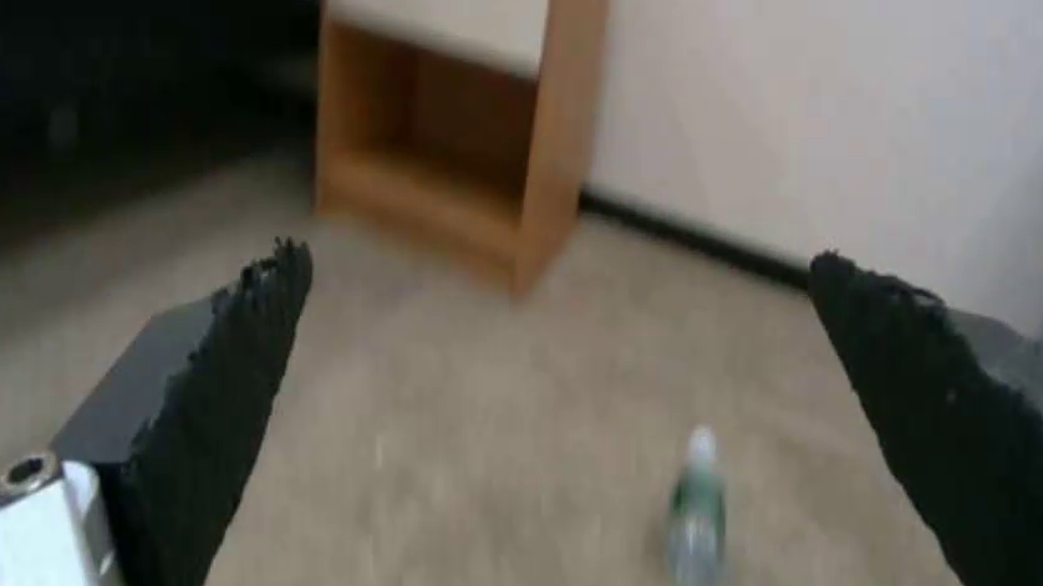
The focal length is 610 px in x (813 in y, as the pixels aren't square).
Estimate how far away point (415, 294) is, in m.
0.927
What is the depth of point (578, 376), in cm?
84.2
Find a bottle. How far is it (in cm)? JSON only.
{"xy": [696, 515], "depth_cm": 60.0}
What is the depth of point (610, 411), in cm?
79.2
